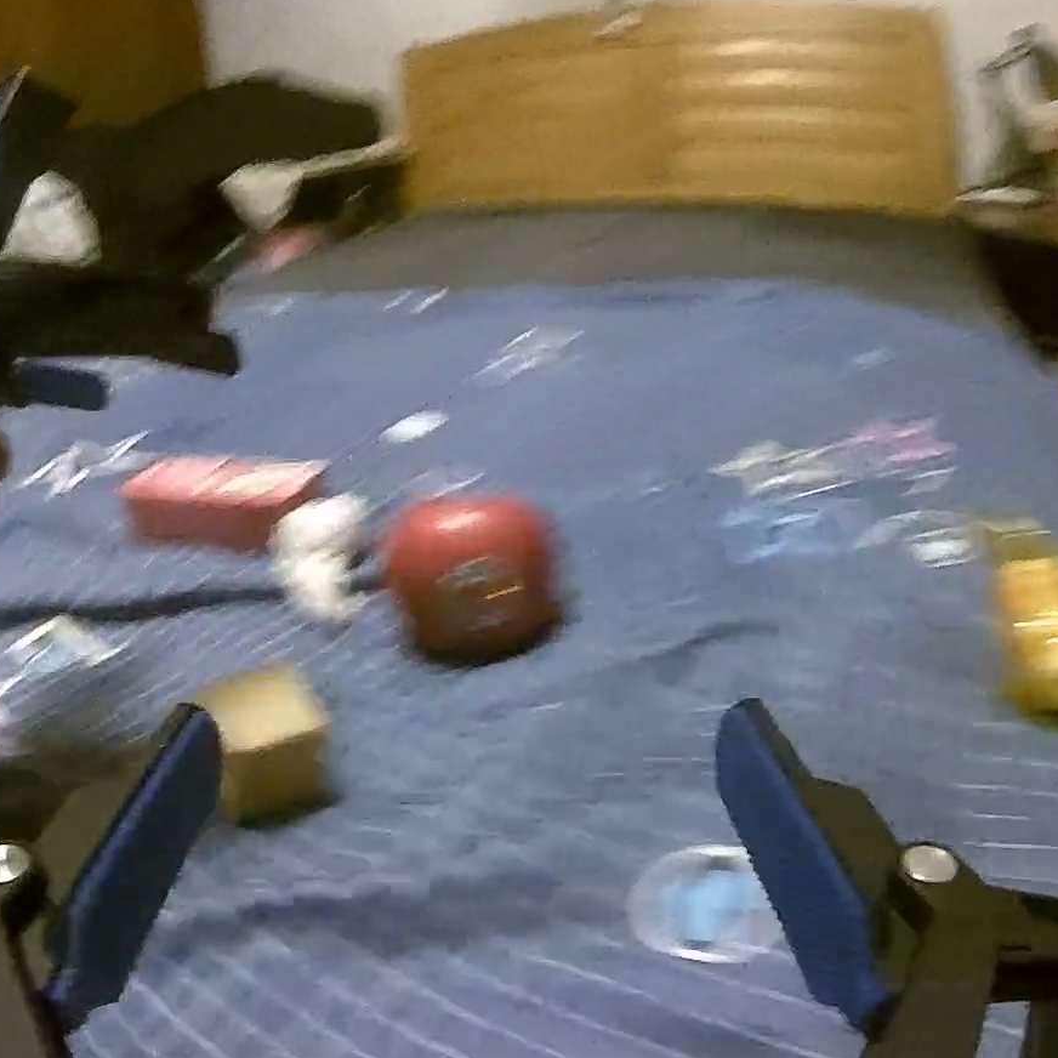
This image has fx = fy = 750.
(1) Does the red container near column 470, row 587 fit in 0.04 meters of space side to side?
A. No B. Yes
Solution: A
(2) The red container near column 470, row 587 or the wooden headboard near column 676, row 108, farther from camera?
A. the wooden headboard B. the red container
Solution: A
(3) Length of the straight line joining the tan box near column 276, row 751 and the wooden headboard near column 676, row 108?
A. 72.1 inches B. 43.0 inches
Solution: A
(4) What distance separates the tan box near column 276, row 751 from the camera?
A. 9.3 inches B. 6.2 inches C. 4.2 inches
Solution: A
